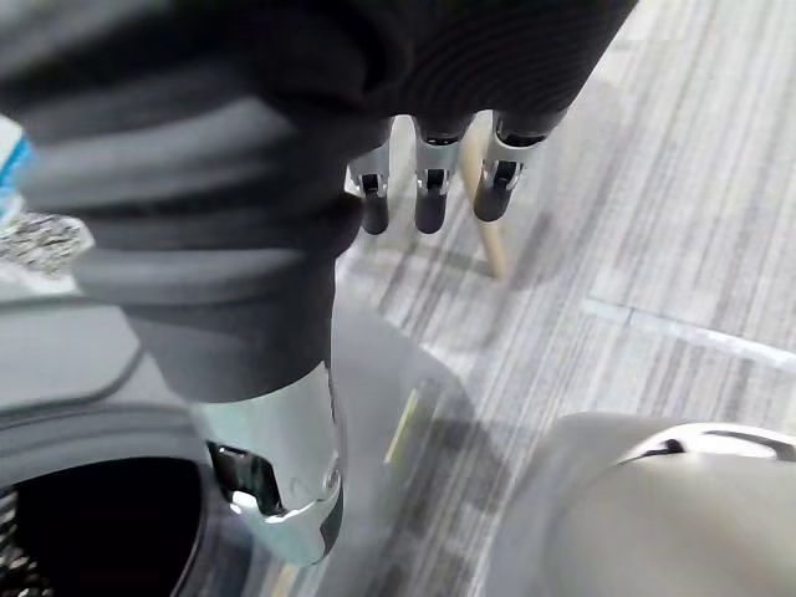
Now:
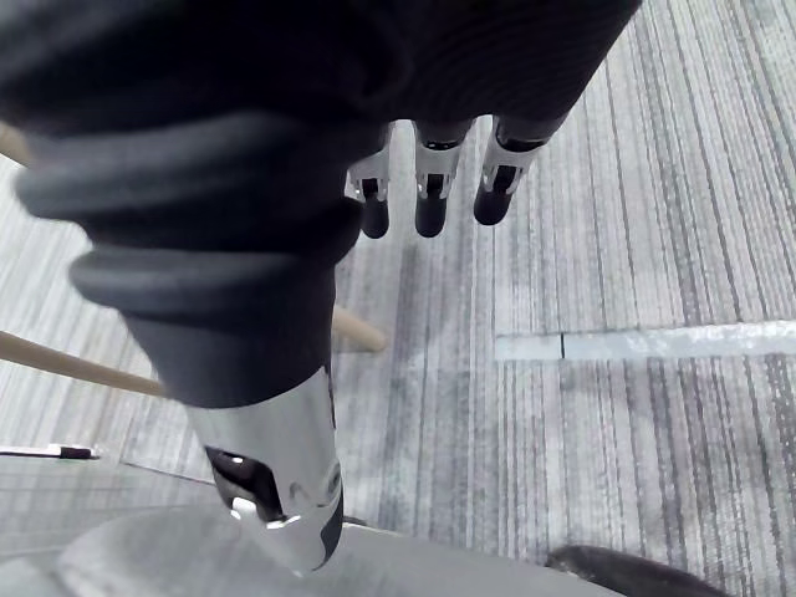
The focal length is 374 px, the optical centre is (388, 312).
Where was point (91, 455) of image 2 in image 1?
hidden
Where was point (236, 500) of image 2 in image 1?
on the gripper
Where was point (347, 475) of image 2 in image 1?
[453, 347]
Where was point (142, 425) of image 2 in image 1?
hidden
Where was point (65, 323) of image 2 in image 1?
hidden
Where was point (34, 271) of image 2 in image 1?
hidden
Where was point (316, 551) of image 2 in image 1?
on the gripper
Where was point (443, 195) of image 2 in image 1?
on the gripper
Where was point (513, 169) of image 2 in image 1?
on the gripper
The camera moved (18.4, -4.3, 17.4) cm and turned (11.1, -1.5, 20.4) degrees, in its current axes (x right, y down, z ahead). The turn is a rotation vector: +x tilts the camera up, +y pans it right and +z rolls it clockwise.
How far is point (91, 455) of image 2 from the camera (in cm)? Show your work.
In image 1: hidden, so can't triangulate
Estimated depth: about 59.7 cm
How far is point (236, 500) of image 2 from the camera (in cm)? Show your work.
In image 1: it moves with the camera, so can't triangulate
Estimated depth: about 6.2 cm
